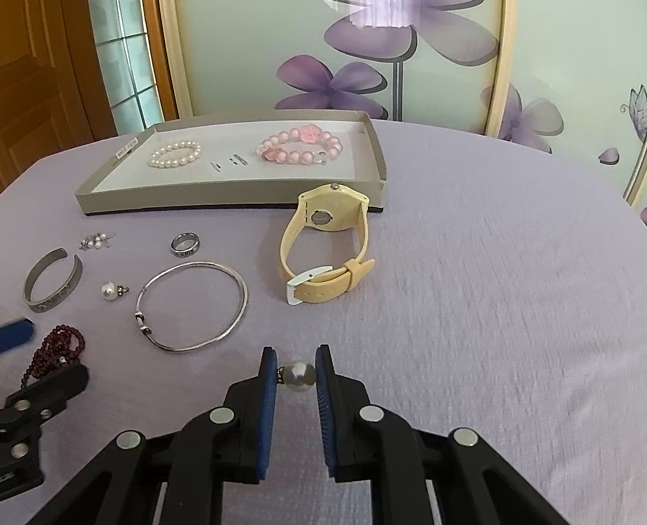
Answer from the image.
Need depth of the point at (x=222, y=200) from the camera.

23.7 cm.

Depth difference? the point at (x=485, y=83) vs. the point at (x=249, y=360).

46.5 cm.

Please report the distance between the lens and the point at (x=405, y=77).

64.0 cm.

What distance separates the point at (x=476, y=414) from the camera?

12.7 cm.

